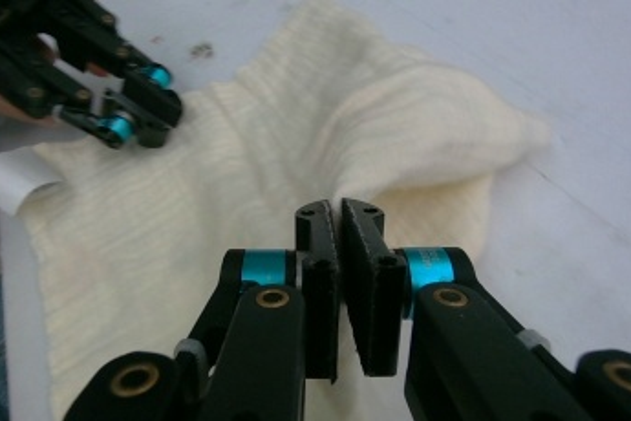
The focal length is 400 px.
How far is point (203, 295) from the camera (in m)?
0.184
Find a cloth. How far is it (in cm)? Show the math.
Location: (333, 92)
Endpoints: (40, 269), (488, 89)
Span in pixels = sqrt((488 - 40)**2 + (269 - 89)**2) = 483 px
Physical span ~ 24.5 cm
Depth = focal length * physical span / span in pixels = 400 * 24.5 / 483 = 20.3 cm
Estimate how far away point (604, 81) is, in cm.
19.1
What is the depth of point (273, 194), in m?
0.200
